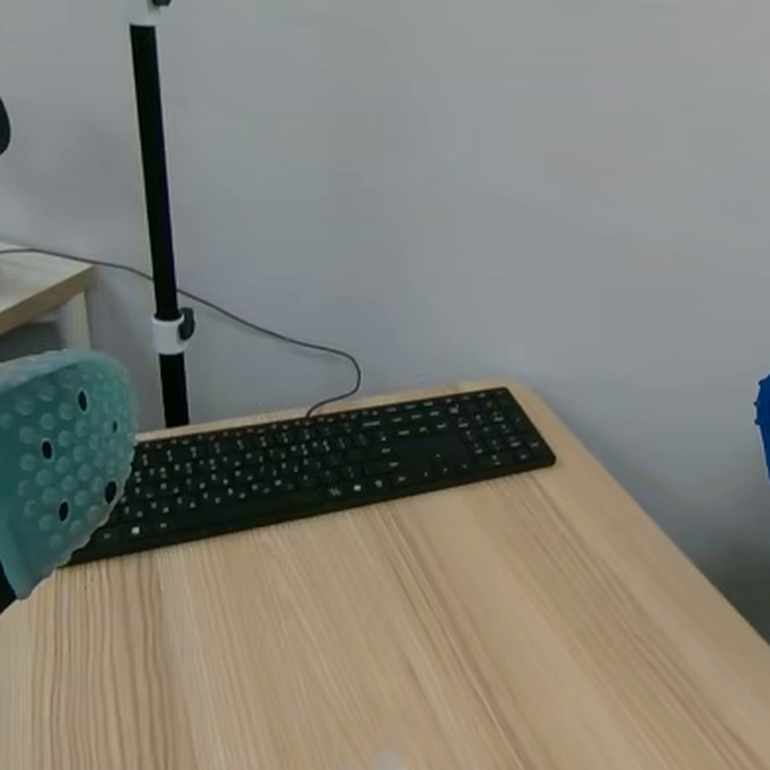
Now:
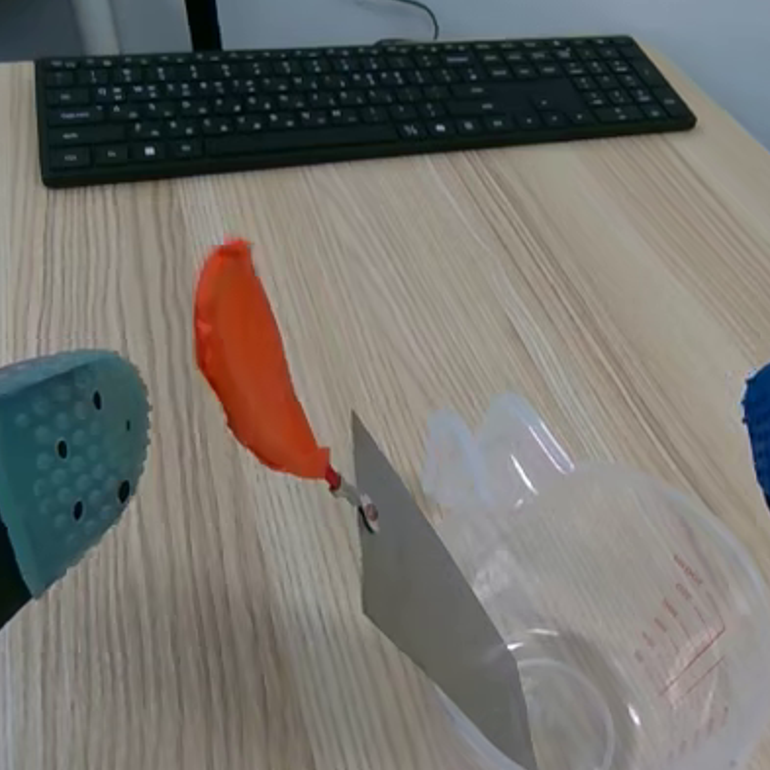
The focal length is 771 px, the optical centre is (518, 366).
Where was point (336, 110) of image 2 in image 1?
[277, 480]
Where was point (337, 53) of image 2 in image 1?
[279, 428]
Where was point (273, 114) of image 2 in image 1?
[230, 488]
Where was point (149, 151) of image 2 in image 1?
[135, 531]
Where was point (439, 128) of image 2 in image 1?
[357, 488]
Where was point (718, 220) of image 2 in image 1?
[569, 548]
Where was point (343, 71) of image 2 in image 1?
[284, 443]
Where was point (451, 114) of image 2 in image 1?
[366, 474]
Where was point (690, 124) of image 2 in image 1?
[551, 462]
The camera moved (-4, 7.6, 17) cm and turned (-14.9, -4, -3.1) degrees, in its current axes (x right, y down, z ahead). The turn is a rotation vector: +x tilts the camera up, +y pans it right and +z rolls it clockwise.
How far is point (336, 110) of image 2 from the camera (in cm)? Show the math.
Match in image 1: (277, 480)
Lens distortion: small
Without the rotation = (277, 480) rotated by (14.9, 4, 3.1) degrees = (335, 267)
Disparity in y = 267 - 110 = 157 px
Pixels from centre = 267 - 366 = -99 px
Depth = (focal length * move down - pixels from centre * move ahead) / disparity = (771 * 7.6 - (-99) * 17) / 157 = (5859.6 - (-1683)) / 157 = 7542.6 / 157 = 48.0 cm
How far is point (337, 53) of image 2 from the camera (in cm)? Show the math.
Match in image 1: (279, 428)
Lens distortion: small
Without the rotation = (279, 428) rotated by (14.9, 4, 3.1) degrees = (336, 215)
Disparity in y = 215 - 53 = 162 px
Pixels from centre = 215 - 366 = -151 px
Depth = (focal length * move down - pixels from centre * move ahead) / disparity = (771 * 7.6 - (-151) * 17) / 162 = (5859.6 - (-2567)) / 162 = 8426.6 / 162 = 52.0 cm
